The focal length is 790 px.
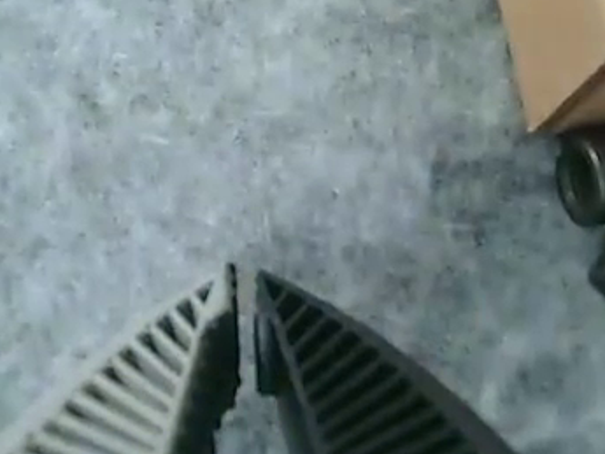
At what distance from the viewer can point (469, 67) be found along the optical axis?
143 mm

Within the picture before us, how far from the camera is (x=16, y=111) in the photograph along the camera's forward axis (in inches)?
5.58

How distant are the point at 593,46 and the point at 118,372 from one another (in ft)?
0.259

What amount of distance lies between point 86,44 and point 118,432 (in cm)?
7.9

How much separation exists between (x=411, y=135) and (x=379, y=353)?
0.163 feet

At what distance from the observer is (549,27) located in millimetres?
124

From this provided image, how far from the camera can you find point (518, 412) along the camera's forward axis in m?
0.133

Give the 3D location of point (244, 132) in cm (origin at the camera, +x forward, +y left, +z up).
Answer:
(14.1, 1.0, 1.7)

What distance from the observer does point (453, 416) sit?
0.304ft

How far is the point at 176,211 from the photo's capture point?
0.139 metres

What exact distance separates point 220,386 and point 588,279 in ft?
0.216

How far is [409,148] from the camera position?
14.1 cm

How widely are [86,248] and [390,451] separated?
7.1cm

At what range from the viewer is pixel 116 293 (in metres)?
0.137

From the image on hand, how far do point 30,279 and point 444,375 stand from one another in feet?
0.236

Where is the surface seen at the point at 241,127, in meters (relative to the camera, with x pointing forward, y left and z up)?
(0.141, 0.011, 0.018)

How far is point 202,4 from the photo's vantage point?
0.145 m

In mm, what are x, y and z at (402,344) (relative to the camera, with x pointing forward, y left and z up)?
(135, -17, -20)
